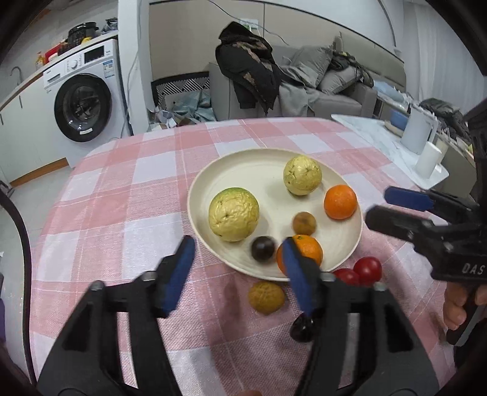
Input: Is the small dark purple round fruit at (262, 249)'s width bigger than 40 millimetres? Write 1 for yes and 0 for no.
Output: 0
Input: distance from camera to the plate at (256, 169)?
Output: 265 millimetres
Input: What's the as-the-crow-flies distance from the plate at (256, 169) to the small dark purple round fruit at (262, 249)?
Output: 139 millimetres
